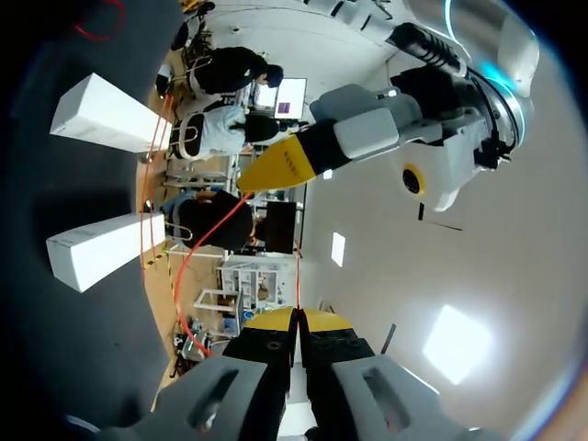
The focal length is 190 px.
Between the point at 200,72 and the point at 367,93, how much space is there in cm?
166.3

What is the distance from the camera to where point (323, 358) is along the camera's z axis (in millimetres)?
55

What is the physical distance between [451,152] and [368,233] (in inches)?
112.49

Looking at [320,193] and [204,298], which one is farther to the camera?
[320,193]

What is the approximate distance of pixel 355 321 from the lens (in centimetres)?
282.9

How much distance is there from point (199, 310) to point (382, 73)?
4.962 meters

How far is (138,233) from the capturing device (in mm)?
268

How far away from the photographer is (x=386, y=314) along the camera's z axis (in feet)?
6.845

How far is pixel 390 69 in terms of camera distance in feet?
6.386

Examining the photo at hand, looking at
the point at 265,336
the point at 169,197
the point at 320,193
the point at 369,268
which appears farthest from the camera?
the point at 320,193

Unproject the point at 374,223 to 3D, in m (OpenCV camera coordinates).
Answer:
(1.084, -0.011, 2.639)

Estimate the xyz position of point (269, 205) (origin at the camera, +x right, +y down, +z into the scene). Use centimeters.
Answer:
(-34.5, -22.6, 226.3)

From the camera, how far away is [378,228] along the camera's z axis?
2.541 metres

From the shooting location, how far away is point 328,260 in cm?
435.5

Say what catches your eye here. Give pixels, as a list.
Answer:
- red strand [298, 273]

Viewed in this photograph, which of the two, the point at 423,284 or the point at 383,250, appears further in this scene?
the point at 383,250

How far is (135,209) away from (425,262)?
83.14 inches

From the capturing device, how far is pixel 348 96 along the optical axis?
92 mm
